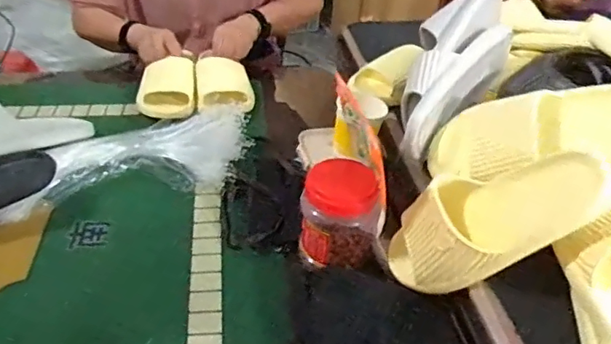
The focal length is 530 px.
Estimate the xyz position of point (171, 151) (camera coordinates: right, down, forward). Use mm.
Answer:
(-214, -32, 836)

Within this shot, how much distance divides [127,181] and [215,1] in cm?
53.8

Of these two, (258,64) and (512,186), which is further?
(258,64)

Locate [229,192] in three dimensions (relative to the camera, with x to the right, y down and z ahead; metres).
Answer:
(-0.112, 0.030, 0.773)

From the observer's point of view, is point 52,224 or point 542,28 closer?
point 52,224

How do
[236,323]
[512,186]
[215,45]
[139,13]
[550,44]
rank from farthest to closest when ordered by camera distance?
[139,13] → [215,45] → [550,44] → [236,323] → [512,186]

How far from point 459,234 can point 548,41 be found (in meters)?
0.45

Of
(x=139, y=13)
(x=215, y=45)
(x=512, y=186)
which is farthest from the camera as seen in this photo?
(x=139, y=13)

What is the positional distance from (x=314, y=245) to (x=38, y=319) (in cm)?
35.3

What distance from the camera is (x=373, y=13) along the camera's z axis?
2375mm

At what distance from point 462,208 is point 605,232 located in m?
0.13

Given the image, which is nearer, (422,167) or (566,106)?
(566,106)

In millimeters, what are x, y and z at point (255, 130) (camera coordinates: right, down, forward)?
(-82, -68, 862)

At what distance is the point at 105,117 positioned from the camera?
0.94 metres

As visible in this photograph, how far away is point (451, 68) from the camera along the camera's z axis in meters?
0.69

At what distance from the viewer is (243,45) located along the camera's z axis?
3.451 feet

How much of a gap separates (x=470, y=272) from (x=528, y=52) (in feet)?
1.40

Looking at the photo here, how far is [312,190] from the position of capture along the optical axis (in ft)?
2.09

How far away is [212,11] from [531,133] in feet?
2.62

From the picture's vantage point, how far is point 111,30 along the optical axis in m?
1.16

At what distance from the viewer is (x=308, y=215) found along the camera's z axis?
650mm

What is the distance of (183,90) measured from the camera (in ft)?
3.10

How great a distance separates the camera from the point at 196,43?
121.4 centimetres
